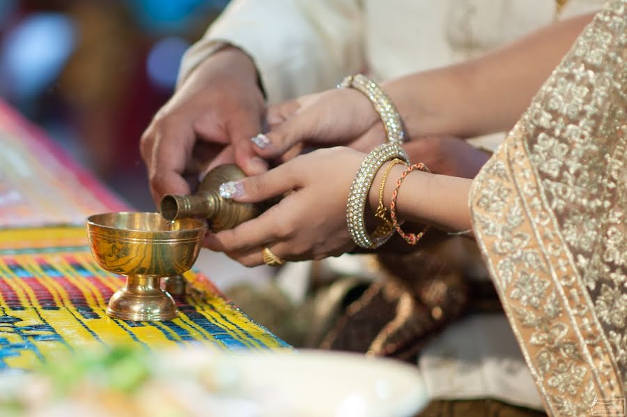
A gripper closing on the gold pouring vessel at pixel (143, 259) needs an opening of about 6.5 centimeters.
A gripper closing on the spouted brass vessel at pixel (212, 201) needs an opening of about 4.0 centimeters.
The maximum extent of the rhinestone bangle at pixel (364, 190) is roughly 6.7 centimeters.
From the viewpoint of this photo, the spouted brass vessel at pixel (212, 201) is 83.0 centimeters away.
